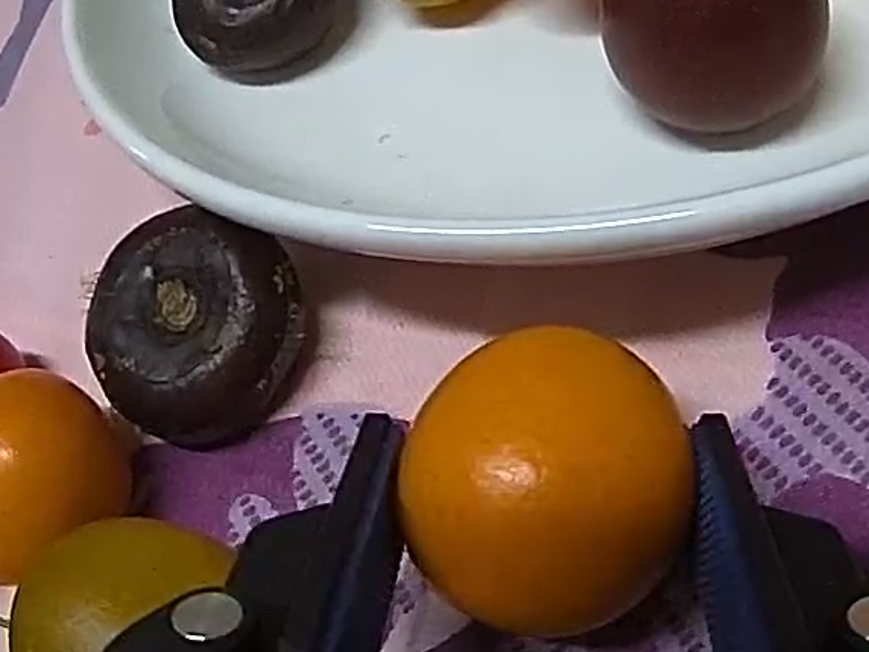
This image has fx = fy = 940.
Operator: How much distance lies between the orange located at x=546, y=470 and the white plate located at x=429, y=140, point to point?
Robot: Measured point to point, the orange located at x=546, y=470 and the white plate located at x=429, y=140 are 9.3 cm apart.
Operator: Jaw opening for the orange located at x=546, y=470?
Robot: A grasp on the orange located at x=546, y=470 requires a jaw opening of about 3.7 cm.
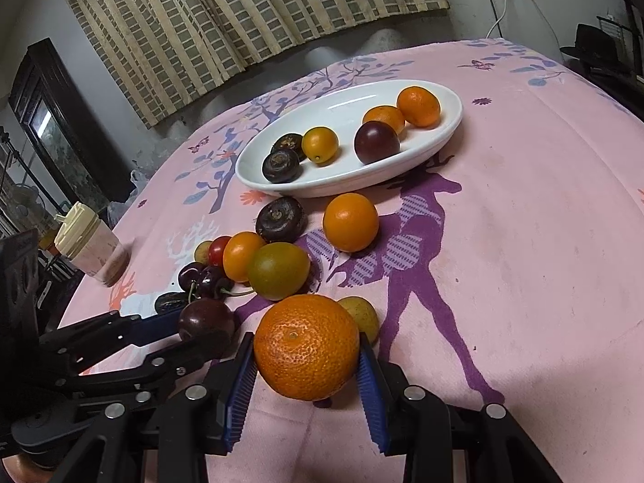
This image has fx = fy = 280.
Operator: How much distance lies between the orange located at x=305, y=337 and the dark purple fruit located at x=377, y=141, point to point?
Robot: Measured point to point, the orange located at x=305, y=337 and the dark purple fruit located at x=377, y=141 are 17.4 cm apart.
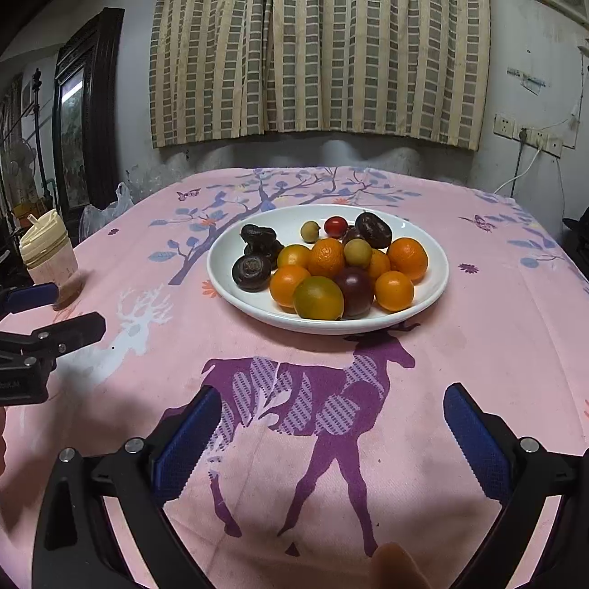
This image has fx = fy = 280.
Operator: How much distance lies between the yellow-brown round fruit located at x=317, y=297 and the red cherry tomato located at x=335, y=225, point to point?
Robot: Measured point to point, the yellow-brown round fruit located at x=317, y=297 and the red cherry tomato located at x=335, y=225 are 17.9 cm apart.
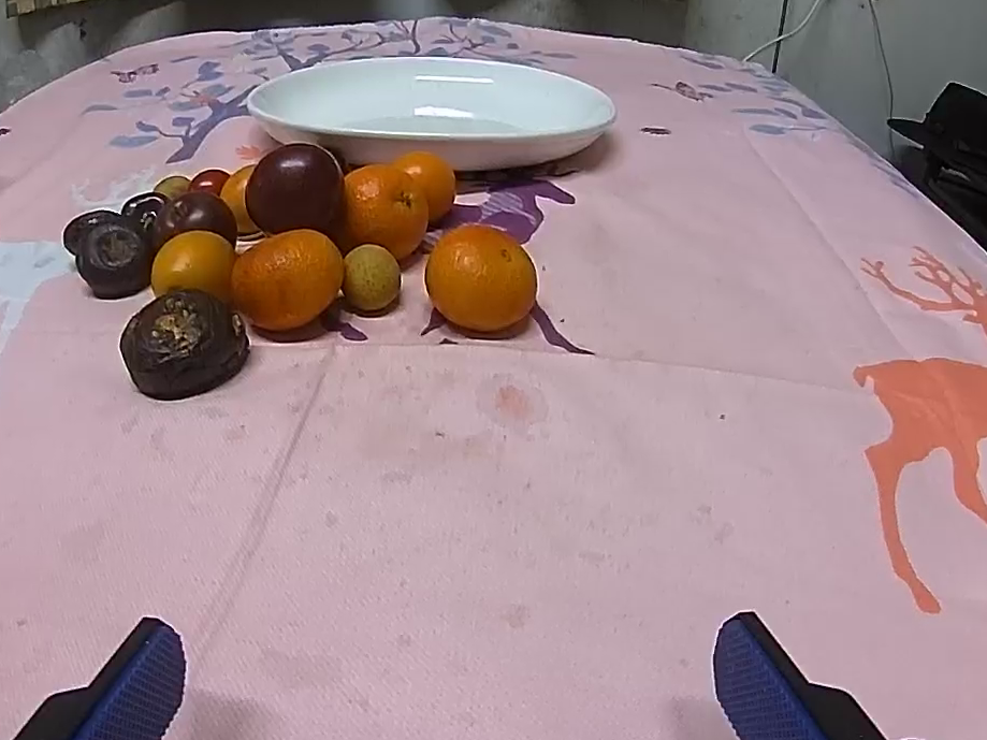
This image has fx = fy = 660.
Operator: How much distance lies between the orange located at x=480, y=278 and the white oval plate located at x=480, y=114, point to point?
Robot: Measured point to point, the orange located at x=480, y=278 and the white oval plate located at x=480, y=114 are 29.6 cm apart.
